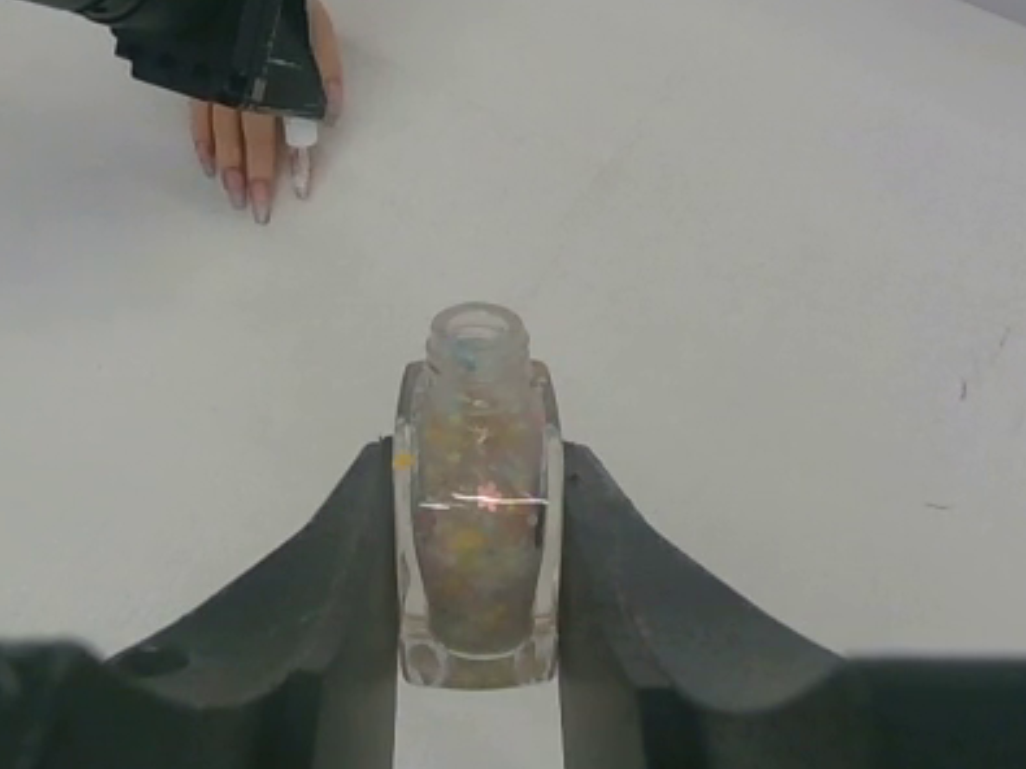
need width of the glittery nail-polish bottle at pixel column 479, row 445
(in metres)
Around 0.019 metres across.
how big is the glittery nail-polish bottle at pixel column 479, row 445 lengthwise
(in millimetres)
I'd put the glittery nail-polish bottle at pixel column 479, row 445 at 47 millimetres.
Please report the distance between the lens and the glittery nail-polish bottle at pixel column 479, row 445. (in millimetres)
It's about 122 millimetres away.
